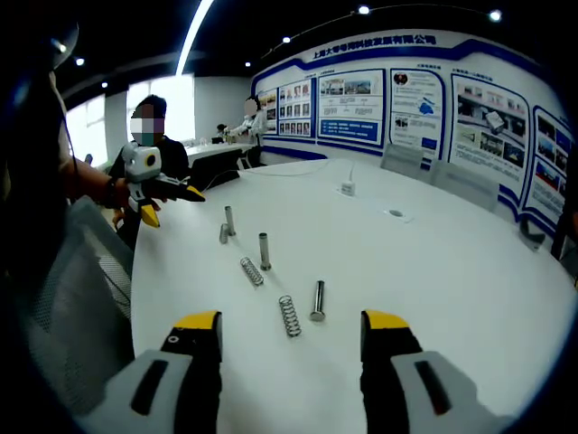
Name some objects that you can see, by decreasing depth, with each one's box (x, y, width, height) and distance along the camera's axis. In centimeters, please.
information display board: [258, 89, 19, 46], 359.8 cm
information display board: [279, 80, 33, 57], 294.8 cm
information display board: [318, 70, 66, 77], 210.8 cm
gray mesh chair: [381, 144, 43, 35], 168.9 cm
information display board: [389, 69, 56, 90], 140.3 cm
white power adapter: [340, 163, 16, 33], 54.2 cm
metal pin: [219, 223, 9, 21], 35.9 cm
metal pin: [259, 232, 13, 38], 27.2 cm
metal spring: [240, 257, 24, 29], 25.6 cm
metal pin: [310, 280, 15, 42], 19.3 cm
metal spring: [278, 295, 24, 42], 19.0 cm

